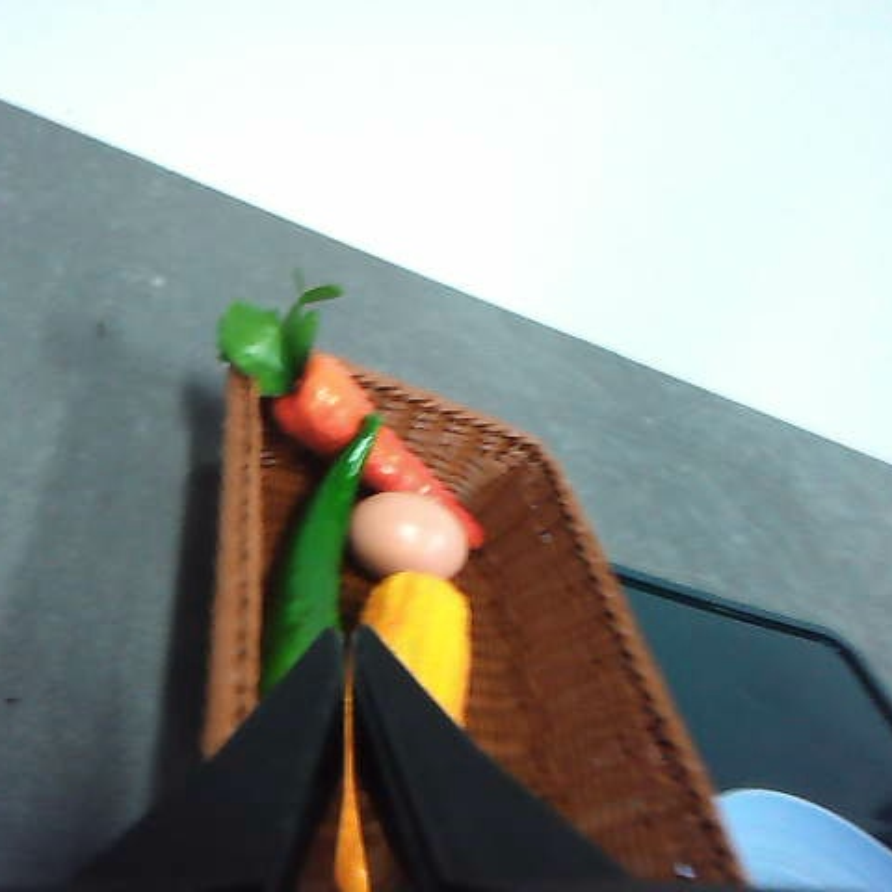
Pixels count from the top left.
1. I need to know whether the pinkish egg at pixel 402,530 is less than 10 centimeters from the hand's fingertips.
nope
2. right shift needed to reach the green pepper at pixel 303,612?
nope
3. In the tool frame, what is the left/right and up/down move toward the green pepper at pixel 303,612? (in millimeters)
left by 18 millimeters, down by 102 millimeters
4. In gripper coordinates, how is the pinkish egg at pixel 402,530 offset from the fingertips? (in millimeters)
right by 24 millimeters, down by 102 millimeters, forward by 248 millimeters
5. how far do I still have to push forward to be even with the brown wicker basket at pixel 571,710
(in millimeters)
201 millimeters
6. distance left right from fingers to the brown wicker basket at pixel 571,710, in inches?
right by 3.8 inches
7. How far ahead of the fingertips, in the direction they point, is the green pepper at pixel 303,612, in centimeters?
17.7 centimeters
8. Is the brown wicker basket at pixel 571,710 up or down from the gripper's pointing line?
down
